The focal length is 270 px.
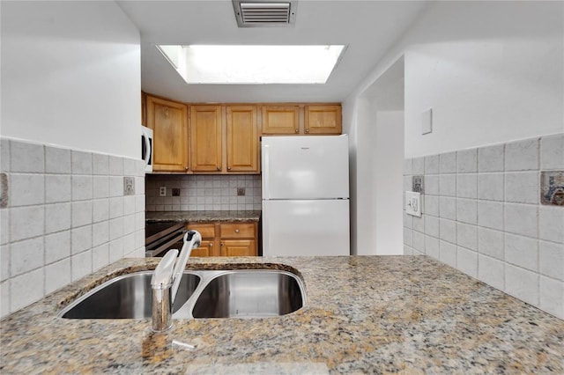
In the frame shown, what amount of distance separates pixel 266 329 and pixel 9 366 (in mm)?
466

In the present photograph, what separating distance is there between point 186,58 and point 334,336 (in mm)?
2326

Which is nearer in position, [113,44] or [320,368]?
[320,368]

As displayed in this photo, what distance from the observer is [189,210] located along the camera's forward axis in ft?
10.0

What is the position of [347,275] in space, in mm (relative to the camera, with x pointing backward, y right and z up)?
(-940, 232, -313)

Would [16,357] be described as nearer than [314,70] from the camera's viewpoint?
Yes

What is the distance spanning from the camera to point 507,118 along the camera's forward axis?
81cm

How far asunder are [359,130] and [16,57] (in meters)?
2.13

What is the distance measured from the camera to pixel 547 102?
2.27ft

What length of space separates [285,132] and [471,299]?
7.58 ft

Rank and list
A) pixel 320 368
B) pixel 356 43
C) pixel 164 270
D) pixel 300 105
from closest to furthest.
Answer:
1. pixel 320 368
2. pixel 164 270
3. pixel 356 43
4. pixel 300 105

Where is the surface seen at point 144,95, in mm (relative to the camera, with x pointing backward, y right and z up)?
(-2381, -1234, 824)

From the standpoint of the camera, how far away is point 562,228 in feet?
2.15

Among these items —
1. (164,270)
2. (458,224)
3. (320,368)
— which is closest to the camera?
(320,368)

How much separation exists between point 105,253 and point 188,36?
4.00ft

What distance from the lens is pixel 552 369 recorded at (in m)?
0.47

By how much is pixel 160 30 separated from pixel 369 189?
192 cm

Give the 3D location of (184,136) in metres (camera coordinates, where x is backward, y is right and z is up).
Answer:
(-2.76, -1.01, 0.54)

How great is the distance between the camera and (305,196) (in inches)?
90.0

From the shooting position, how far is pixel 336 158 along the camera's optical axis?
7.55 feet

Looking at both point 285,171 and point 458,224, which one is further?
point 285,171

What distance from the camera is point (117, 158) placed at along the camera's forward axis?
119 cm

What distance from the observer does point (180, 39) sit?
1534mm
